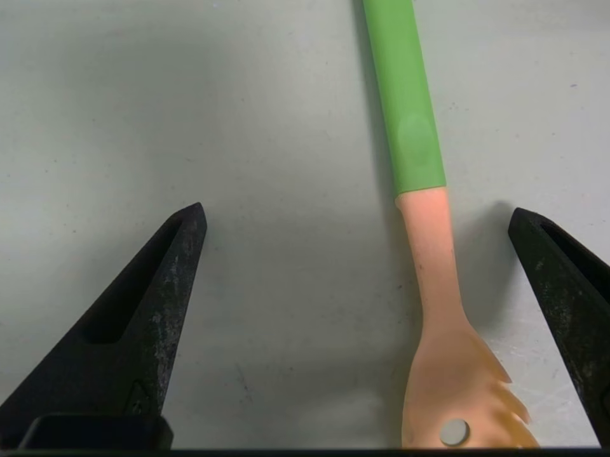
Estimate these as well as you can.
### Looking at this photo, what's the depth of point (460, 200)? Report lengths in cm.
12.7 centimeters

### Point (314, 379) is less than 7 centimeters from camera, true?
No

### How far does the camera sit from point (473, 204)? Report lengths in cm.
12.7 centimeters

